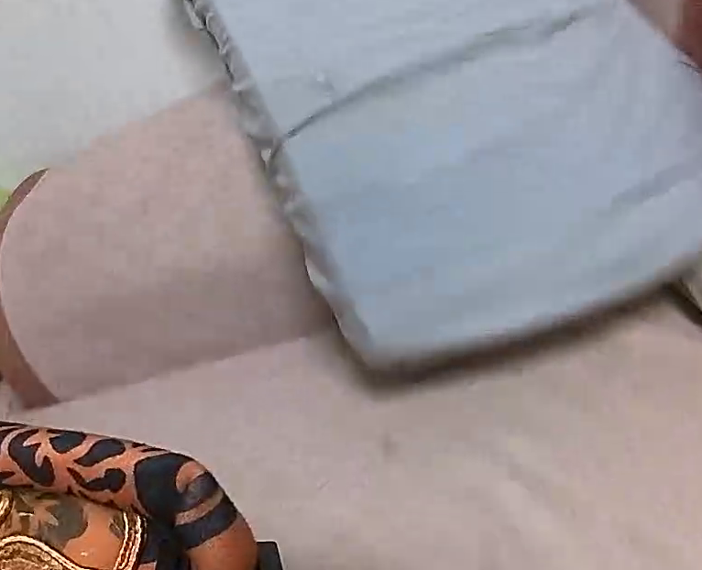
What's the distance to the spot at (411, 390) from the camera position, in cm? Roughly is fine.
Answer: 42 centimetres
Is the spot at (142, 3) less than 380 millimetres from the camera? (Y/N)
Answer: N
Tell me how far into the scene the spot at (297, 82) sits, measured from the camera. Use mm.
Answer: 390 millimetres
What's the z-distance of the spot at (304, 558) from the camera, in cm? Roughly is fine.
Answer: 32 centimetres
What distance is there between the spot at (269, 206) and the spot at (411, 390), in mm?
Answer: 208 millimetres
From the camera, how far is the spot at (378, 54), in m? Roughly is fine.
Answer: 0.38 metres
